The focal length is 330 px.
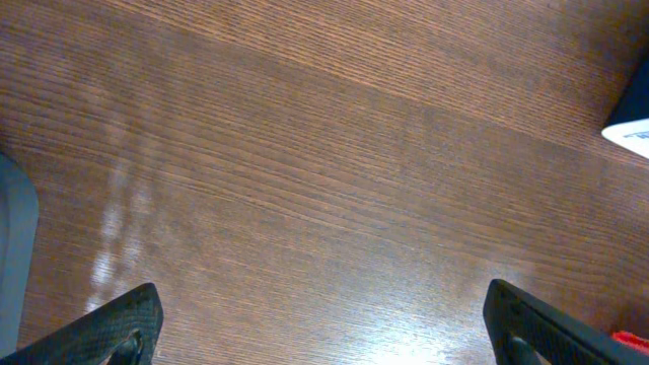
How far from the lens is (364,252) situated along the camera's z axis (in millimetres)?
251

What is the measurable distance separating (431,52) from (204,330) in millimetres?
266

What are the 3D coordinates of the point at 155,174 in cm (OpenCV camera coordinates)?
(-12.0, -0.6, 23.1)

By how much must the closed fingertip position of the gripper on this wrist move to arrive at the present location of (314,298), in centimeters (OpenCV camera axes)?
(-0.7, 5.5, 15.8)

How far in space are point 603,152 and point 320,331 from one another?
26.0cm

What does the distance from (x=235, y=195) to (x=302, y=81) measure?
3.67 inches

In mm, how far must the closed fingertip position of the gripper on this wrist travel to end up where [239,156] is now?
159

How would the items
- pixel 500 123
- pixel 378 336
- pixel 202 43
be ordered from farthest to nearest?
pixel 378 336
pixel 500 123
pixel 202 43

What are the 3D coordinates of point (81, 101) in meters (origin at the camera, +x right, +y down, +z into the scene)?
(-0.164, -0.055, 0.220)

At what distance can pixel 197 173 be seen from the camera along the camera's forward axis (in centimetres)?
23.3

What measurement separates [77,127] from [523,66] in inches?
12.46

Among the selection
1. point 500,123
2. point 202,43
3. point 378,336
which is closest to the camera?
point 202,43

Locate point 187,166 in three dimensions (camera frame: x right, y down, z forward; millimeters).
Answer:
(-97, -12, 231)

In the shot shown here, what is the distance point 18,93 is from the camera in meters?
0.22

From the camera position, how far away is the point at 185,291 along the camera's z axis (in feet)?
0.81

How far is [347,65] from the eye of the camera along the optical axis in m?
0.23

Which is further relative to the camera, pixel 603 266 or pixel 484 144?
pixel 603 266

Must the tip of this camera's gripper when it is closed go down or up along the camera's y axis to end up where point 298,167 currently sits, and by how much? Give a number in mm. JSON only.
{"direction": "up", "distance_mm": 45}

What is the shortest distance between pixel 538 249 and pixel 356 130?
0.18 m

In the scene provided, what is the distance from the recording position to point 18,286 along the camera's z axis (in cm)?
22.8

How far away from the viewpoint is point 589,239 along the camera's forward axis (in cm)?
26.3

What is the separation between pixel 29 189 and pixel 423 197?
0.28 m

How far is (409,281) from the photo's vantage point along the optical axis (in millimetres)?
257

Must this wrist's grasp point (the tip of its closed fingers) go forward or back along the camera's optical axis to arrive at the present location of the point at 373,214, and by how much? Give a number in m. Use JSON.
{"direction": "forward", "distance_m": 0.151}

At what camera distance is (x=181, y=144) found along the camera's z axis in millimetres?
229

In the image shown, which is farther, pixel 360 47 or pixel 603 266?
pixel 603 266

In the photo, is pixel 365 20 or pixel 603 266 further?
pixel 603 266
